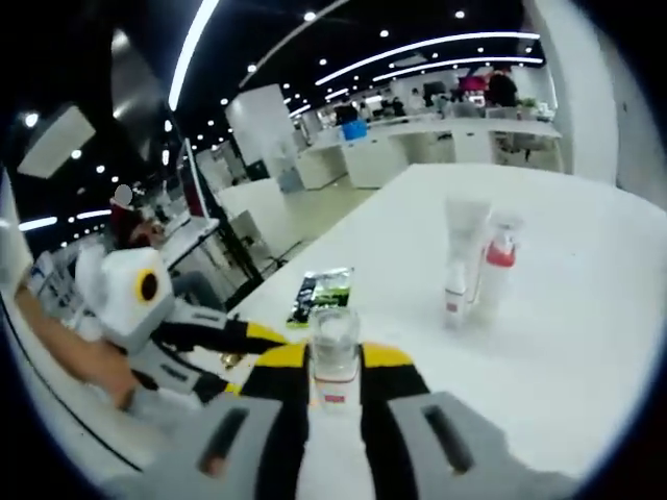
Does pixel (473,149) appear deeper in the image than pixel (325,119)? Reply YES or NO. NO.
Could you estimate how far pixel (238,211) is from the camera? Pixel (238,211) sits 1.79 meters from the camera.
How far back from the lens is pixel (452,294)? From the viewpoint of this photo, pixel (452,294) is 0.24 meters away.
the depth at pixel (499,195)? The camera sees pixel (499,195) at a depth of 0.51 meters.
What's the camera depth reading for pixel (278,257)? The distance from the camera to pixel (278,257) is 2.14 meters.
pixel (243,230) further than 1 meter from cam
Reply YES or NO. YES.
